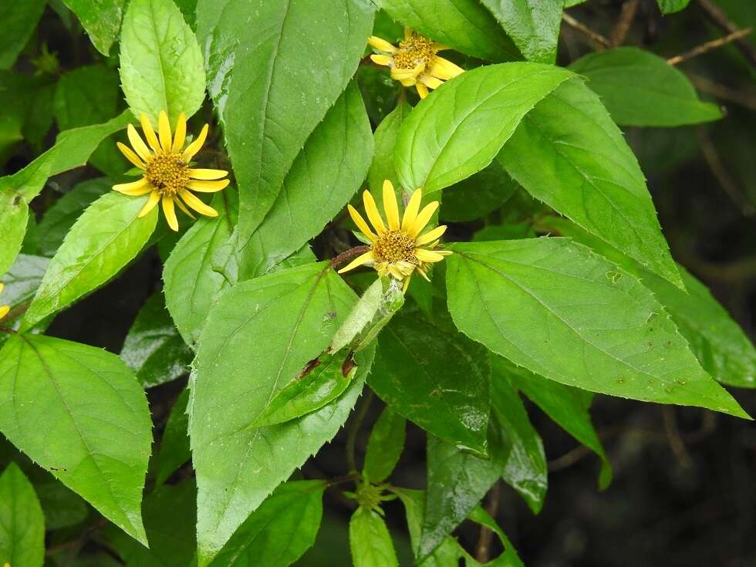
Q1. what's the real distance the yellow disc center at <394, 248> to the green leaf at <576, 322>
Measure in cm.
A1. 5.9 cm

Q2. is the yellow disc center at <394, 248> closer than 30 cm to the camera
Write 1 for yes and 0 for no.
A2. 0

Q3. Please report the distance between the lens and the yellow ray petal at <390, 205>. Measure in cm.
A3. 38.3 cm

Q4. Quick one: depth of the green leaf at <576, 322> in cm?
A4. 36.2 cm

Q5. Please report the distance between the lens and the brown twig at <710, 45>. Measure in cm.
A5. 57.7 cm

Q6. How far back from the lens is the yellow daisy-like flower at <170, 170> in cm?
A6. 39.9 cm

Q7. Looking at this photo, what's the depth of the spot at pixel <385, 428> in cm?
A7. 46.4 cm

